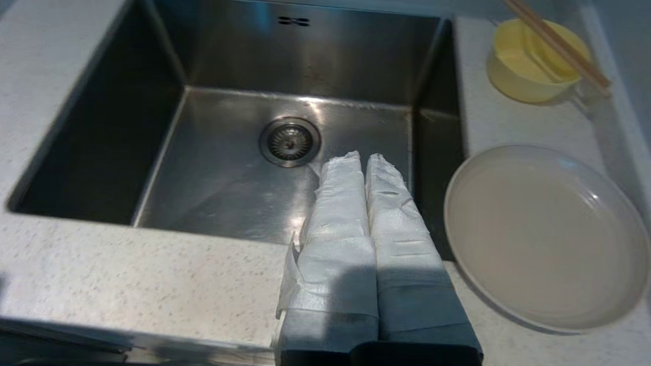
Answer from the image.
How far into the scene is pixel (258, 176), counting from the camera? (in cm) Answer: 64.7 centimetres.
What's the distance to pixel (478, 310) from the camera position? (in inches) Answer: 13.2 inches.
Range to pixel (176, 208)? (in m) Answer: 0.623 metres.
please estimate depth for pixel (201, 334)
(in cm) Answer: 32.4 centimetres.
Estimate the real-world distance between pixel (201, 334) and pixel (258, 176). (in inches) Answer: 14.0 inches.
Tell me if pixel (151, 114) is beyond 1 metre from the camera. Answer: No.
